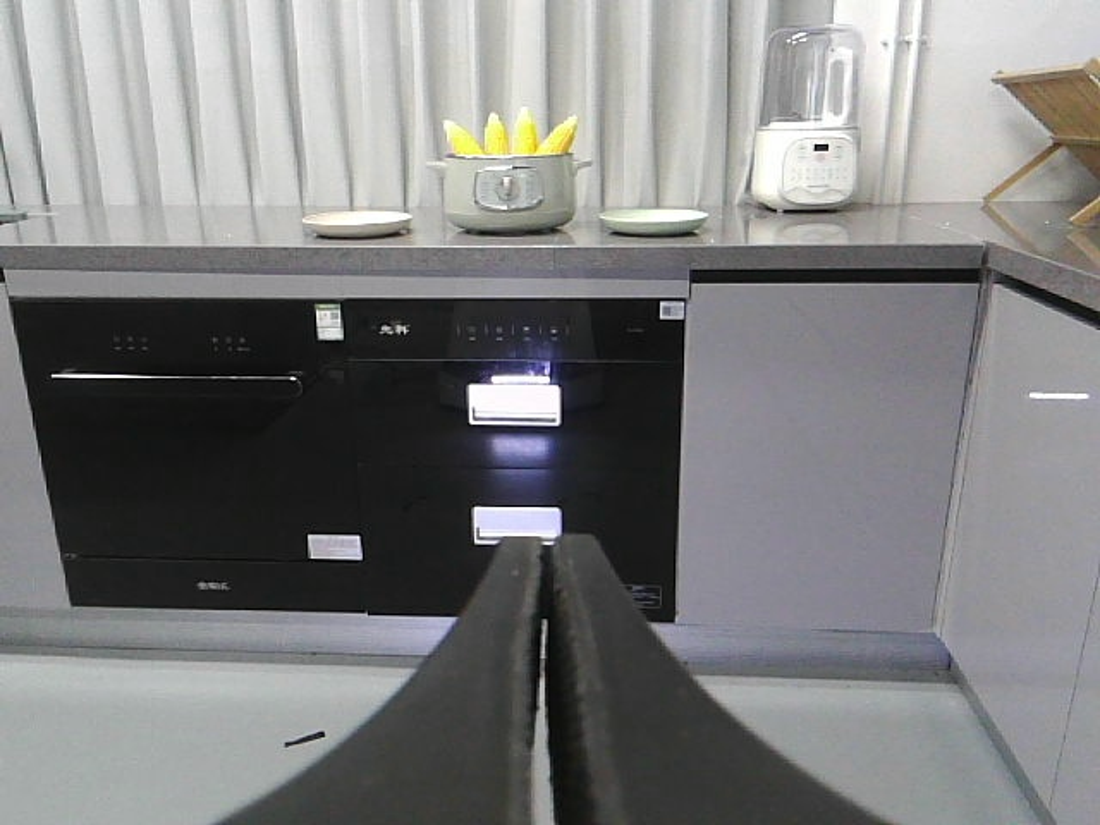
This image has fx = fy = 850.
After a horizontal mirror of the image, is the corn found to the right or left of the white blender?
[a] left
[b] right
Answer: b
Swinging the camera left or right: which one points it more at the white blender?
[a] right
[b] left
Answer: a
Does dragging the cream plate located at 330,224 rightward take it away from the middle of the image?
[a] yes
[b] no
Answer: b
